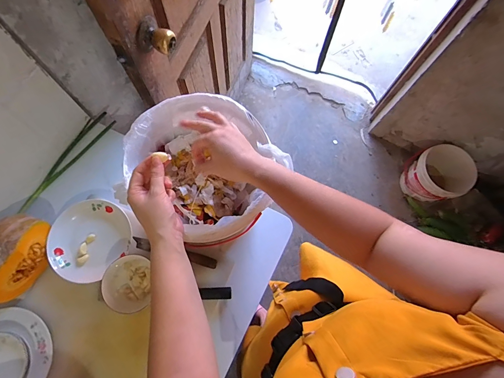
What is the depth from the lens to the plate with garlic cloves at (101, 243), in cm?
71.3
